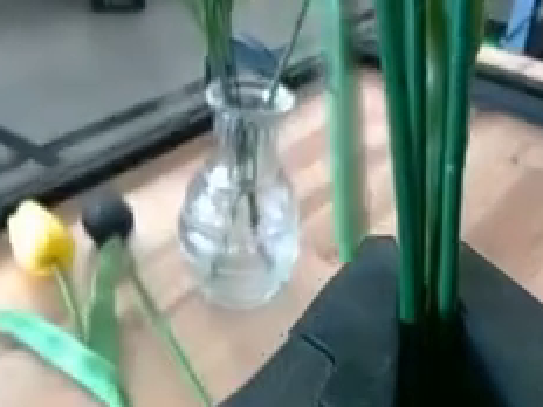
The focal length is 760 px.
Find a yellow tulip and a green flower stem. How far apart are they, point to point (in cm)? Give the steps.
Yellow tulip: at (40, 237), depth ≈ 46.0 cm
Green flower stem: at (113, 253), depth ≈ 48.1 cm
Offset in the image plane ≈ 4.0 cm
Depth offset = 48.1 − 46.0 = 2.1 cm
Distance = √(offset in the image plane² + depth offset²) = √(4.0² + 2.1²) = 4.5 cm
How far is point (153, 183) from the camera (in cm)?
58.2
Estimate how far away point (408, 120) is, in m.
0.086
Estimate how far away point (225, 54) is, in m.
0.405
